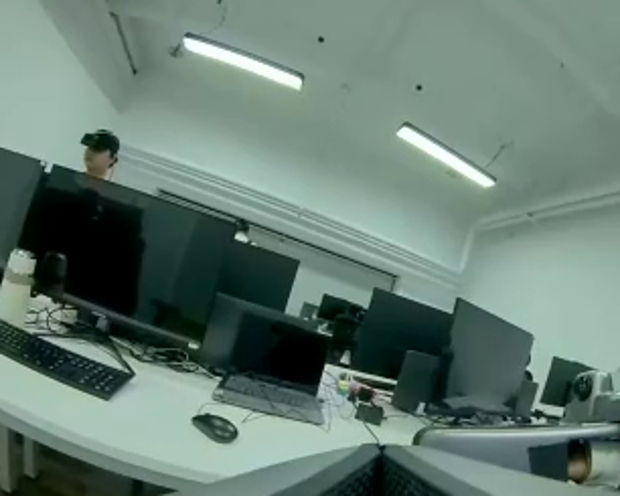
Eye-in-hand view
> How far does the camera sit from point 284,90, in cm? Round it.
Depth: 359cm.
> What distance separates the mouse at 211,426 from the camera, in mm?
The mouse at 211,426 sits about 551mm away.
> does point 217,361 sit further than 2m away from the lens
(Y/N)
N
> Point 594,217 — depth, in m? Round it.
About 2.27m from the camera.
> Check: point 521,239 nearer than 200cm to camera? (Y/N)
N
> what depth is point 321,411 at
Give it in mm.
Somewhere near 819mm.
